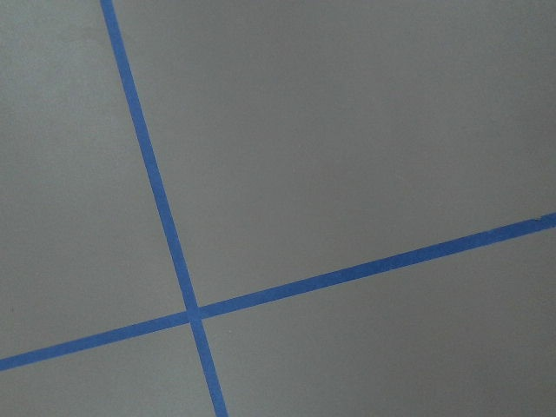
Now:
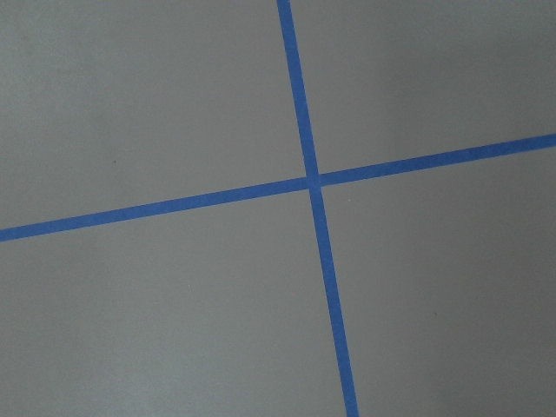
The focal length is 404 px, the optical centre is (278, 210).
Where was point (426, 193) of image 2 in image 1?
[305, 318]
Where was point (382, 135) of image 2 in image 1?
[254, 263]
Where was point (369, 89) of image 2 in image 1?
[236, 219]
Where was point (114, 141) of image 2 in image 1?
[8, 290]
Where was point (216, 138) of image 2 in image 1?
[99, 280]
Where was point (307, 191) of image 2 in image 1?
[188, 325]
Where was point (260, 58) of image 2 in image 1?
[130, 200]
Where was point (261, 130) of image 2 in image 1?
[139, 269]
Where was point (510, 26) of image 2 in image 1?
[367, 143]
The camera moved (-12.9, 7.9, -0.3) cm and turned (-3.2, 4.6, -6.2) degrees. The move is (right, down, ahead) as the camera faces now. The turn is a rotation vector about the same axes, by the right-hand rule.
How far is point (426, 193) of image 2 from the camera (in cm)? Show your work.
In image 1: (305, 318)
Lens distortion: small
Without the rotation = (305, 318) rotated by (3.2, -4.6, 6.2) degrees = (262, 295)
Disparity in x = 262 - 426 = -164 px
Pixels from centre = 262 - 278 = -16 px
Depth = (focal length × move right - pixels from centre × move ahead) / disparity = (404 × (-12.9) - (-16) × (-0.3)) / (-164) = (-5211.6 - 4.8) / (-164) = -5216.4 / (-164) = 31.8 cm
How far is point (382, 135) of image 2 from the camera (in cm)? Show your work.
In image 1: (254, 263)
Lens distortion: small
Without the rotation = (254, 263) rotated by (3.2, -4.6, 6.2) degrees = (217, 236)
Disparity in x = 217 - 382 = -165 px
Pixels from centre = 217 - 278 = -61 px
Depth = (focal length × move right - pixels from centre × move ahead) / disparity = (404 × (-12.9) - (-61) × (-0.3)) / (-165) = (-5211.6 - 18.3) / (-165) = -5229.9 / (-165) = 31.7 cm
